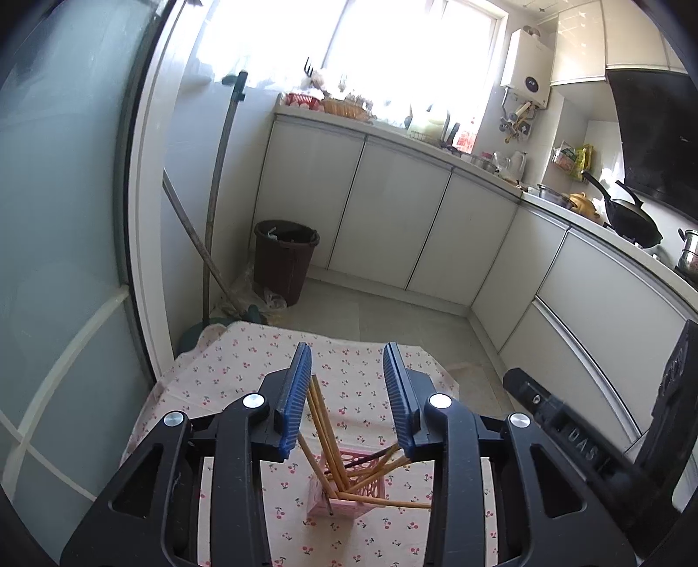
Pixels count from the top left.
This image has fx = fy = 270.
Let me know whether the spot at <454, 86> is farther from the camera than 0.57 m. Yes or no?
yes
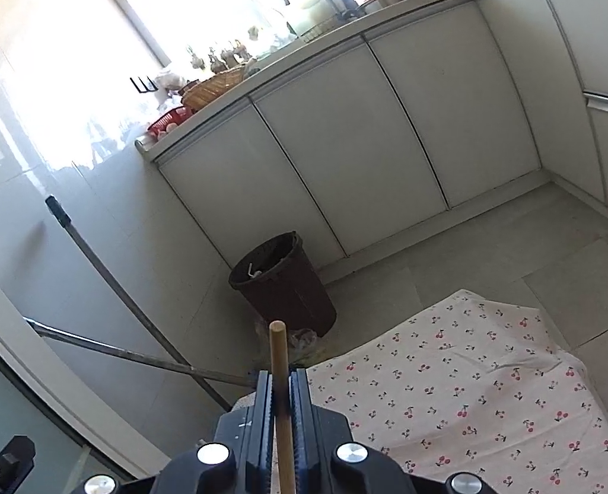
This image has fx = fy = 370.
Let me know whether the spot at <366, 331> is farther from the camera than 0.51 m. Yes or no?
yes
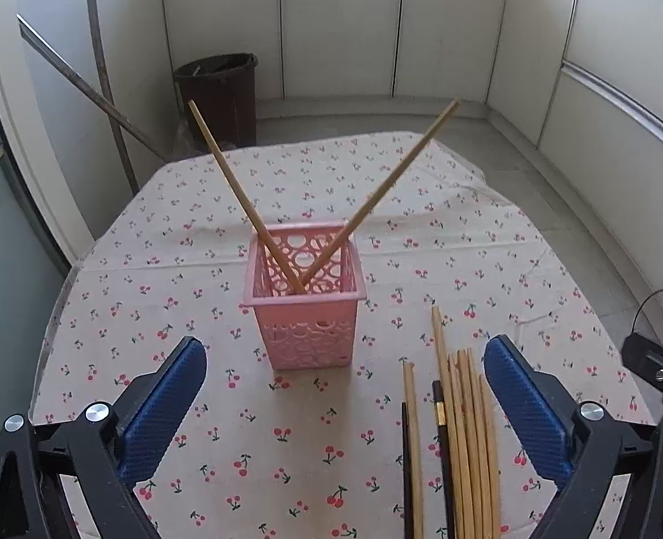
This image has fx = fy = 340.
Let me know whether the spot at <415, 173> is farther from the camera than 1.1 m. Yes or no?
no
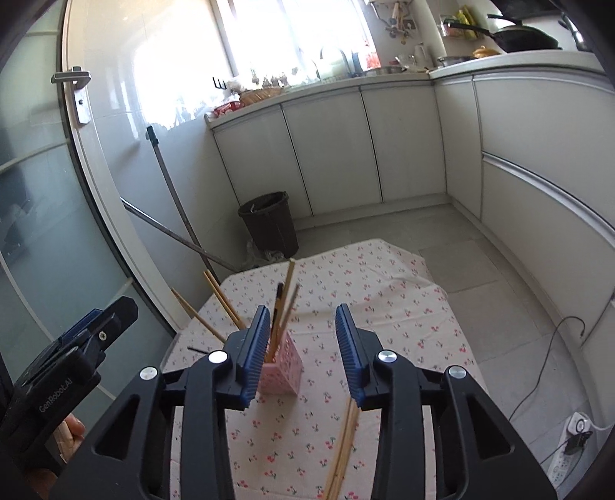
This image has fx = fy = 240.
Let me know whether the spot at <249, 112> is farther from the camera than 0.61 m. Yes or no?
yes
